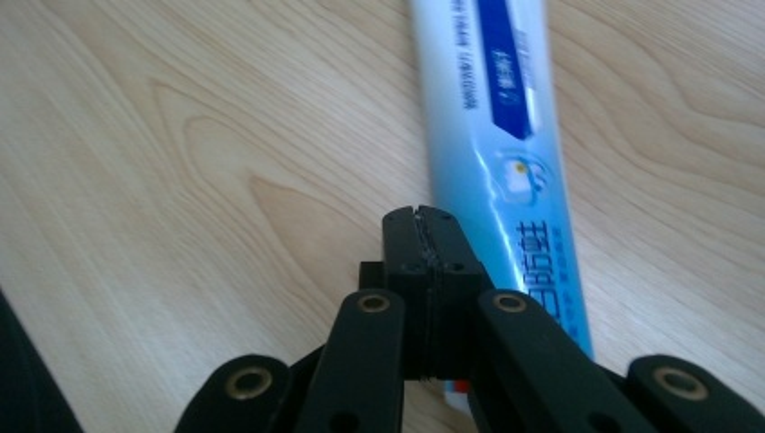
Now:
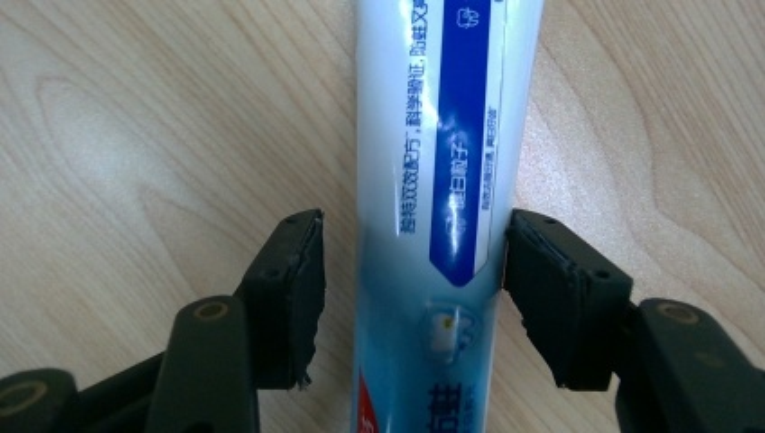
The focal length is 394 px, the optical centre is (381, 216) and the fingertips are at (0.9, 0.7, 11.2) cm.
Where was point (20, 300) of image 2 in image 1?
[143, 290]
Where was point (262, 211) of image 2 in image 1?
[349, 178]
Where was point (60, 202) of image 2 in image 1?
[189, 202]
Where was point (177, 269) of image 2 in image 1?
[279, 240]
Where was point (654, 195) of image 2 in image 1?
[687, 102]
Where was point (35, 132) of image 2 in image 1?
[179, 155]
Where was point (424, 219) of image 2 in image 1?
[483, 97]
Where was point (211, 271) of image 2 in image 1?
[308, 236]
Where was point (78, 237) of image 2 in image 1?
[200, 228]
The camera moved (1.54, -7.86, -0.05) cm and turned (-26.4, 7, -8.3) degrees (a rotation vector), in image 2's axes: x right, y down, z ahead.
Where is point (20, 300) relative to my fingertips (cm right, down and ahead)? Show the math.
Match in image 1: (143, 290)
Lens distortion: small
With the camera's turn undone = (143, 290) rotated by (26.4, -7, 8.3) degrees = (63, 59)
Disparity in y = 59 − 300 = -241 px
Pixels from centre = 59 − 216 = -157 px
Depth = (focal length × move down − pixels from centre × move ahead) ÷ disparity = (394 × (-7.86) − (-157) × (-0.05)) ÷ (-241) = (-3096.84 − 7.85) ÷ (-241) = -3104.69 ÷ (-241) = 12.9 cm
Right of the camera ≈ -12.0 cm
Down from the camera ≈ 2.8 cm
Offset = (right, down, depth) − fingertips = (-12.0, 2.8, 12.9) − (0.9, 0.7, 11.2) = (-12.9, 2.1, 1.7) cm
Between the fingers? no
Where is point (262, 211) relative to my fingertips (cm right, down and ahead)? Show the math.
Match in image 1: (349, 178)
Lens distortion: small
With the camera's turn undone = (349, 178) rotated by (26.4, -7, 8.3) degrees = (311, -41)
Disparity in y = -41 − 211 = -252 px
Pixels from centre = -41 − 216 = -257 px
Depth = (focal length × move down − pixels from centre × move ahead) ÷ disparity = (394 × (-7.86) − (-257) × (-0.05)) ÷ (-252) = (-3096.84 − 12.85) ÷ (-252) = -3109.69 ÷ (-252) = 12.3 cm
Right of the camera = (x − centre x) × depth ÷ focal length = (262 − 381) × 12.3 ÷ 394 = -3.7 cm
Down from the camera = (y − centre y) × depth ÷ focal length = (211 − 216) × 12.3 ÷ 394 = -0.2 cm
Offset = (right, down, depth) − fingertips = (-3.7, -0.2, 12.3) − (0.9, 0.7, 11.2) = (-4.6, -0.9, 1.1) cm
Between the fingers? maybe
